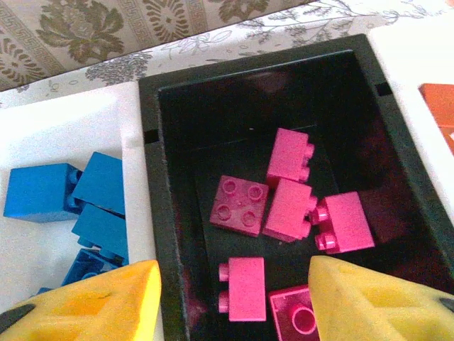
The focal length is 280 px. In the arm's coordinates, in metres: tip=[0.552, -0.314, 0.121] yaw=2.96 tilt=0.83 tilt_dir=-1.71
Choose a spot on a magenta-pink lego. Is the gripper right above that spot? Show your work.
Magenta-pink lego: pixel (245, 305)
Where the gripper would land: (239, 274)
Error right in the image ≈ 0.002 m
Error up in the image ≈ -0.016 m
Image right, in the arm's axes = (cos(yaw), sin(yaw)) = (cos(2.96), sin(2.96)) = (-0.984, 0.181)
Image up, in the arm's axes = (-sin(yaw), cos(yaw)) = (-0.181, -0.984)
Move = error right · image right + error up · image up = 0.002 · (-0.984, 0.181) + (-0.016) · (-0.181, -0.984) = (0.001, 0.016) m
New position = tip + move = (0.552, -0.314) + (0.001, 0.016) = (0.553, -0.298) m
Length of the move = √(0.001² + 0.016²) = 0.016 m
Lined up (within 0.02 m)? 0.016 < 0.02, so yes
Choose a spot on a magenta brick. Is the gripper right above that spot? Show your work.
Magenta brick: pixel (240, 200)
Where the gripper would land: (239, 274)
Error right in the image ≈ 0.001 m
Error up in the image ≈ 0.043 m
Image right, in the arm's axes = (cos(yaw), sin(yaw)) = (cos(2.96), sin(2.96)) = (-0.984, 0.181)
Image up, in the arm's axes = (-sin(yaw), cos(yaw)) = (-0.181, -0.984)
Move = error right · image right + error up · image up = 0.001 · (-0.984, 0.181) + 0.043 · (-0.181, -0.984) = (-0.009, -0.042) m
New position = tip + move = (0.552, -0.314) + (-0.009, -0.042) = (0.543, -0.356) m
Length of the move = √((-0.009)² + (-0.042)²) = 0.043 m
Lined up (within 0.02 m)? 0.043 ≥ 0.02, so no
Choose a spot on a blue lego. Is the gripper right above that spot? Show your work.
Blue lego: pixel (38, 195)
Where the gripper would land: (239, 274)
Error right in the image ≈ -0.126 m
Error up in the image ≈ 0.047 m
Image right, in the arm's axes = (cos(yaw), sin(yaw)) = (cos(2.96), sin(2.96)) = (-0.984, 0.181)
Image up, in the arm's axes = (-sin(yaw), cos(yaw)) = (-0.181, -0.984)
Move = error right · image right + error up · image up = -0.126 · (-0.984, 0.181) + 0.047 · (-0.181, -0.984) = (0.115, -0.069) m
New position = tip + move = (0.552, -0.314) + (0.115, -0.069) = (0.667, -0.383) m
Length of the move = √(0.115² + (-0.069)²) = 0.134 m
Lined up (within 0.02 m)? 0.134 ≥ 0.02, so no
